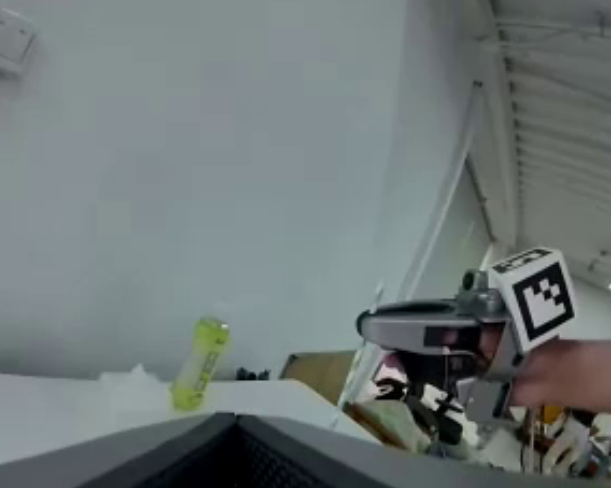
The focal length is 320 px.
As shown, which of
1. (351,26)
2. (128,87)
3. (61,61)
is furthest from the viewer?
(351,26)

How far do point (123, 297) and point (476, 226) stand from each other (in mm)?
4007

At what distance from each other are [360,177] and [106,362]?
95.4 centimetres

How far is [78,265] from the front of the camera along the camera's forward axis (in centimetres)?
49.7

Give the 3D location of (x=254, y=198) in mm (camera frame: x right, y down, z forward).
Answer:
(-122, -113, 789)

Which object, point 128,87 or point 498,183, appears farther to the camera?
point 498,183

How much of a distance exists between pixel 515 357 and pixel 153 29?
0.69 m

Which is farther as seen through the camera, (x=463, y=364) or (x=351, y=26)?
(x=351, y=26)

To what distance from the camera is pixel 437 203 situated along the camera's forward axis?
1.85 metres

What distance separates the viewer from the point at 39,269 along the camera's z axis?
1.447 feet

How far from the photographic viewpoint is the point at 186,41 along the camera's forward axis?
1.754 ft

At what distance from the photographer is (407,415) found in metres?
1.48

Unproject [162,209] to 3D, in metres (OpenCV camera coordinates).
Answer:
(-0.282, -0.072, 0.602)

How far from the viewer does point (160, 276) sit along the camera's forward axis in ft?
2.10

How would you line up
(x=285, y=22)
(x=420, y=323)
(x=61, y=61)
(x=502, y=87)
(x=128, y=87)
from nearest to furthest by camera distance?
(x=420, y=323), (x=61, y=61), (x=128, y=87), (x=285, y=22), (x=502, y=87)

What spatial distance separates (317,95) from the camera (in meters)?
0.85

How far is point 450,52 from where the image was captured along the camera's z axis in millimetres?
1469

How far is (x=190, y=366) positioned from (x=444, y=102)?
5.420ft

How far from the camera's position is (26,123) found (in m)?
0.37

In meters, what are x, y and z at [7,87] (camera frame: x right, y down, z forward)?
(-0.426, -0.249, 0.332)

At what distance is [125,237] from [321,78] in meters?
0.65

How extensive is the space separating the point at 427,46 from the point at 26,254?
154.5 cm
